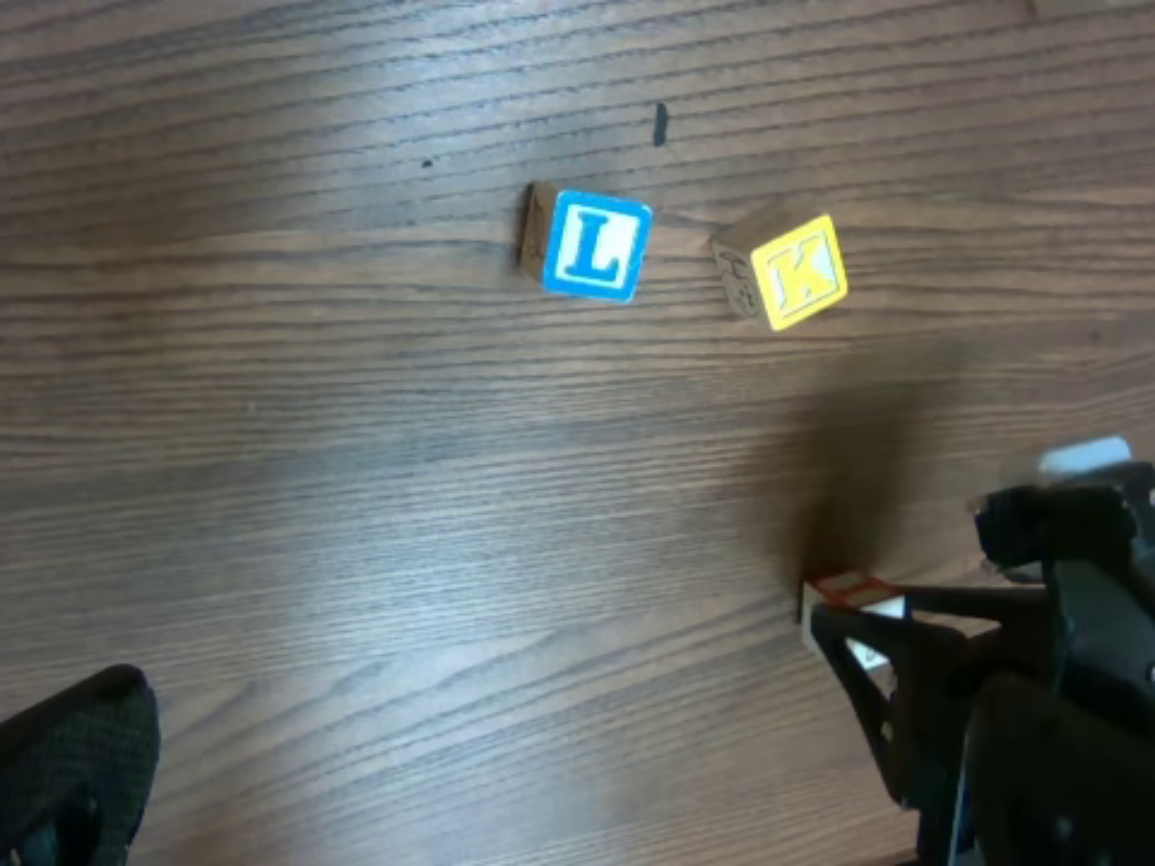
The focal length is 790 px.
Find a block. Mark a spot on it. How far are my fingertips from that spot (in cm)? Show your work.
Where the fingertips would meet: at (544, 711), depth ≈ 9.5 cm
Block: at (588, 229), depth ≈ 23.2 cm
Forward = object depth - fingertip depth = 23.2 - 9.5 = 13.7 cm
Right of the fingertips ≈ 1.2 cm
Down from the fingertips ≈ -9.5 cm
Distance = √(forward² + right² + down²) = √(13.7² + 1.2² + (-9.5)²) = 16.7 cm
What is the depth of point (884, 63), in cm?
26.8
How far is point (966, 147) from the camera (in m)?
0.288
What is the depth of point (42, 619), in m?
0.264
